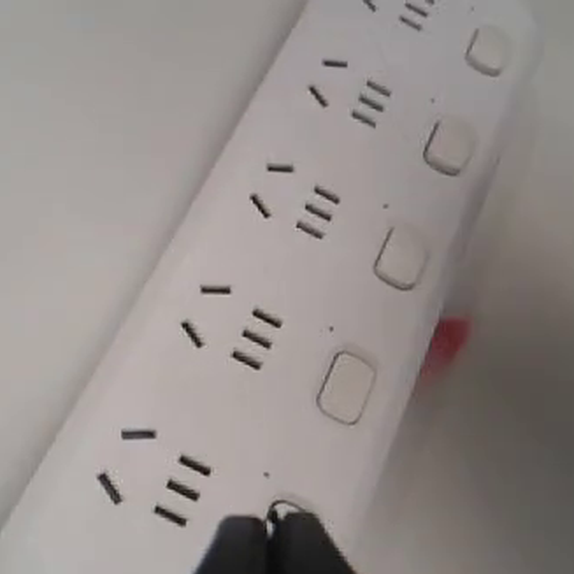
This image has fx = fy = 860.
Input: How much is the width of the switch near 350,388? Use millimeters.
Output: 12 mm
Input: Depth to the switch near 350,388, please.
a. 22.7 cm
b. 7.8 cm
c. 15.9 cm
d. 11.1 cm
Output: a. 22.7 cm
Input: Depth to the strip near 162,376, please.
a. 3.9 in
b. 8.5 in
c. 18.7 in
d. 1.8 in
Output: b. 8.5 in
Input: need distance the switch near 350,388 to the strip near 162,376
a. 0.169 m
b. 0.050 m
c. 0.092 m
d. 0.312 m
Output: b. 0.050 m
